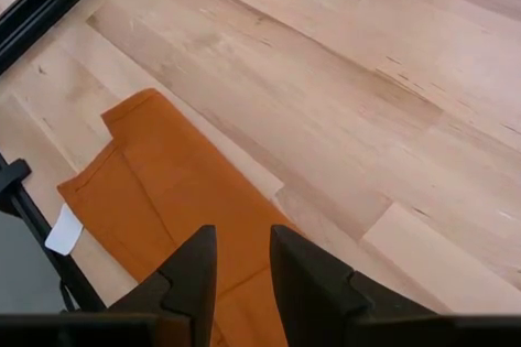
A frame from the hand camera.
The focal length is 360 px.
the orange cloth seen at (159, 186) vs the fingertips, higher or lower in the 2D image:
higher
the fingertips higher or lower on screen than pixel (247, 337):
higher
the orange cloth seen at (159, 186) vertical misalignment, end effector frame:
78 mm down
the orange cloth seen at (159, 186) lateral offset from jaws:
67 mm left
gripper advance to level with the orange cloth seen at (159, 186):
235 mm
